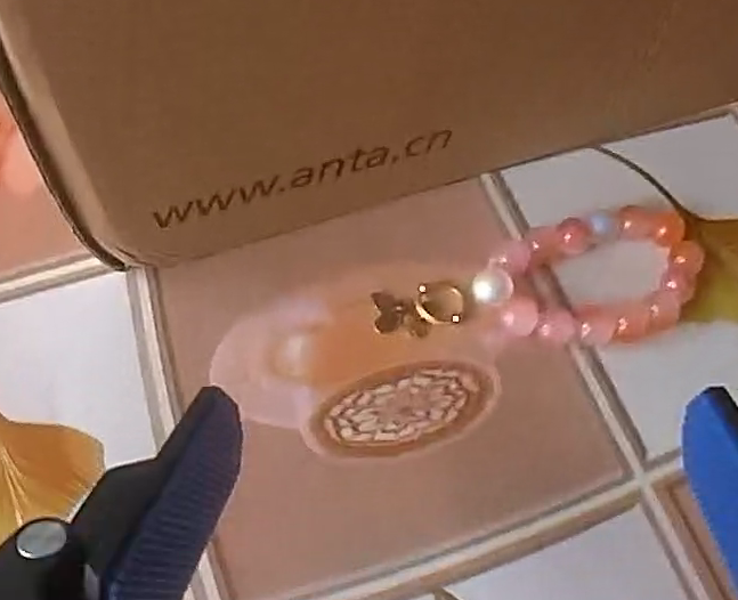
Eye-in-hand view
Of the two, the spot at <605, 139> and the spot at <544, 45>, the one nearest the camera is the spot at <544, 45>.
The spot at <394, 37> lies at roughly 14 cm from the camera.
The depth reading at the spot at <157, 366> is 16 cm.
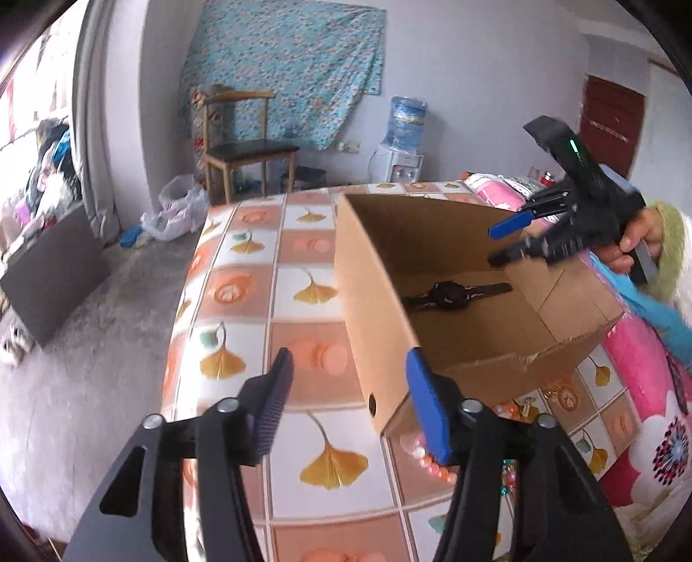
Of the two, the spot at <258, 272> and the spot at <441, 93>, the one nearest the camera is the spot at <258, 272>.
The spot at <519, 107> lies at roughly 153 cm from the camera.
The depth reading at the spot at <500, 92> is 144 cm.
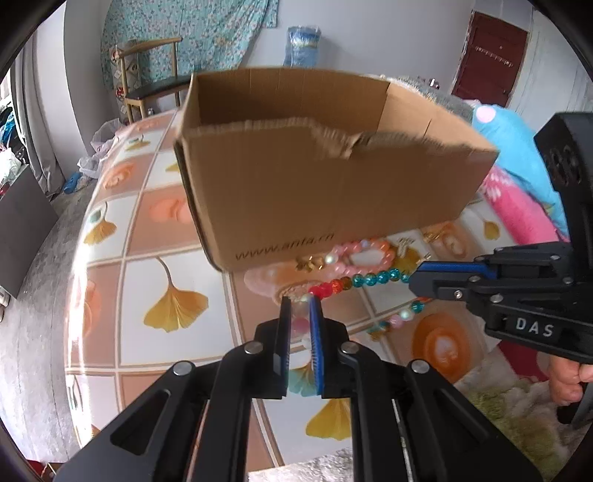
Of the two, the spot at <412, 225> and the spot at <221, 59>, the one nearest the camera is the spot at <412, 225>.
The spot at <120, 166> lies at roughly 26 cm from the camera.
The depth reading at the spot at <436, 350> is 15 cm.
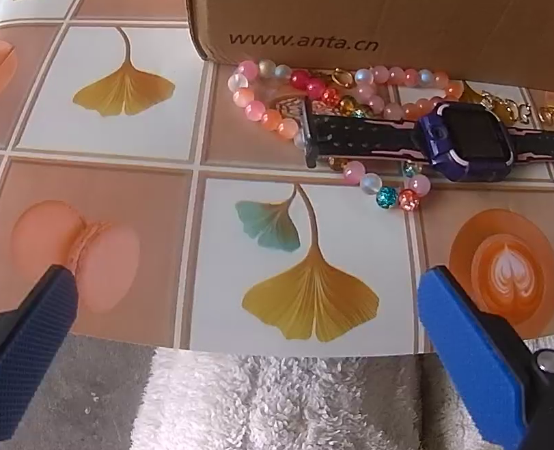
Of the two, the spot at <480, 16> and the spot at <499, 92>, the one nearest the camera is the spot at <480, 16>.
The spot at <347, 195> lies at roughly 21 cm from the camera.
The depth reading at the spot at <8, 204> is 19 cm.
